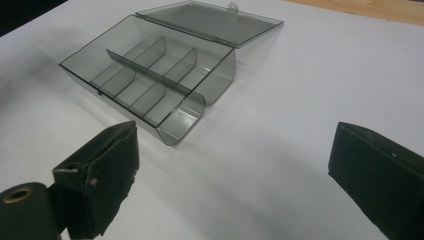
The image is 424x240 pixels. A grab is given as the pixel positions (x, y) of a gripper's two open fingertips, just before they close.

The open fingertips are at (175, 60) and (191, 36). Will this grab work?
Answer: Yes

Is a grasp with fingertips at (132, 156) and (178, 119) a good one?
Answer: No

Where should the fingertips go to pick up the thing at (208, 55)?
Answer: [[174, 62], [196, 72]]

